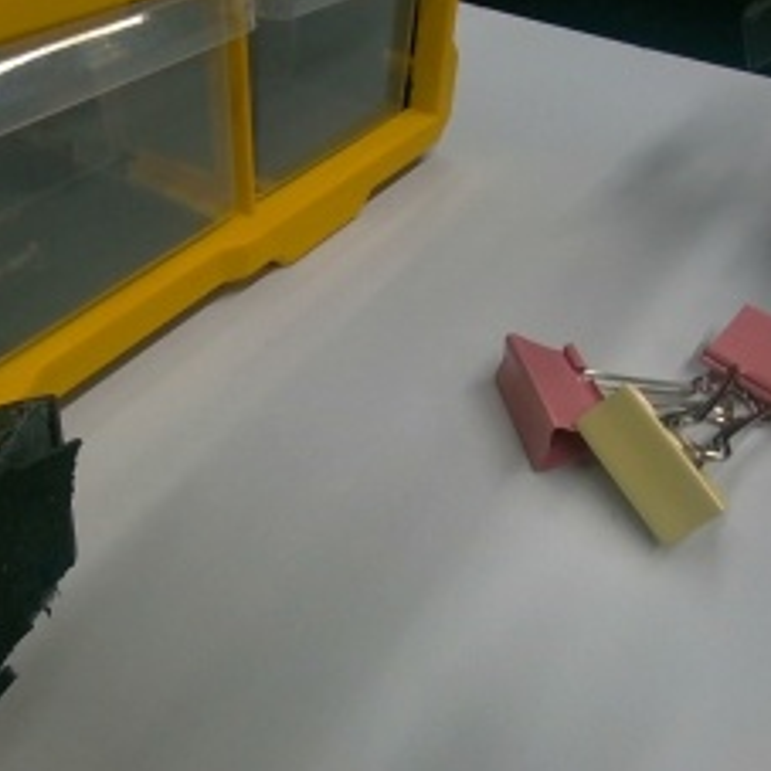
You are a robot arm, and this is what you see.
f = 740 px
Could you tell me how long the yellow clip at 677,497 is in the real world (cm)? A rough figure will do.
around 4 cm
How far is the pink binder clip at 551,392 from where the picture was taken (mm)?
Close to 223 mm.
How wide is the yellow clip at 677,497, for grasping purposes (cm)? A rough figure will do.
My estimate is 2 cm.
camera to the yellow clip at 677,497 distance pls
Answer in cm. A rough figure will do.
Around 20 cm.
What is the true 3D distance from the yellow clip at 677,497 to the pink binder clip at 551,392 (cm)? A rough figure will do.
~5 cm
